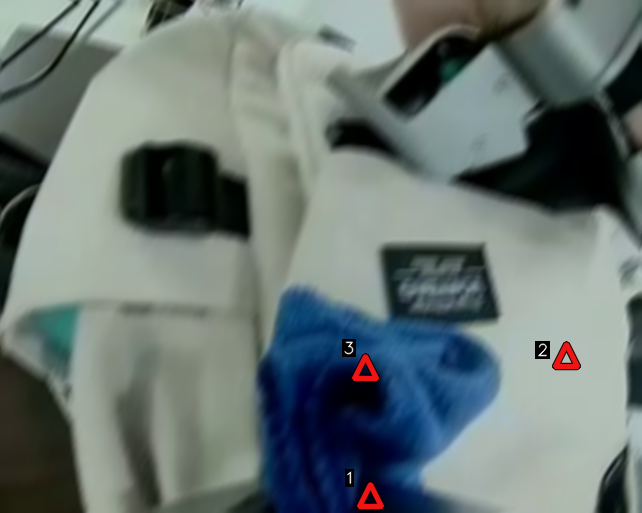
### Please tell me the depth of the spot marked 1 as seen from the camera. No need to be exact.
8 centimeters

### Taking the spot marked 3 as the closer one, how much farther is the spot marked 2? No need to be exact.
6 centimeters

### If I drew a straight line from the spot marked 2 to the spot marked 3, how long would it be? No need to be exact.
13 centimeters

